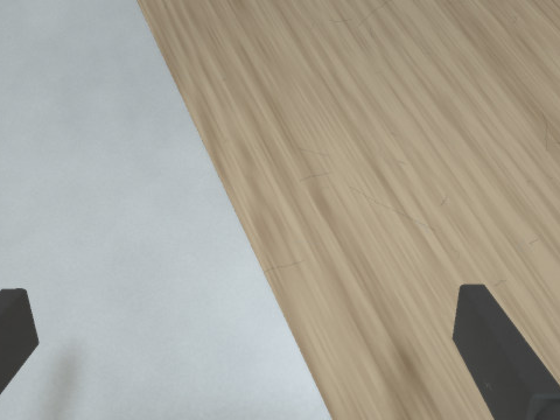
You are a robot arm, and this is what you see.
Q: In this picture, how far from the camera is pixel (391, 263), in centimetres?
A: Roughly 16.4 centimetres
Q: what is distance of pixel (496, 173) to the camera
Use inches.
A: Roughly 7.0 inches
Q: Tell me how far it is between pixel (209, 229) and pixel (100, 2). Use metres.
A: Roughly 0.121 metres
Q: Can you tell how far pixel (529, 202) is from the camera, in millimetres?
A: Roughly 173 millimetres
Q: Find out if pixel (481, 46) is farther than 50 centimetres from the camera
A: No
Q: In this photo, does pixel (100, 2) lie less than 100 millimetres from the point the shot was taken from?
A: No
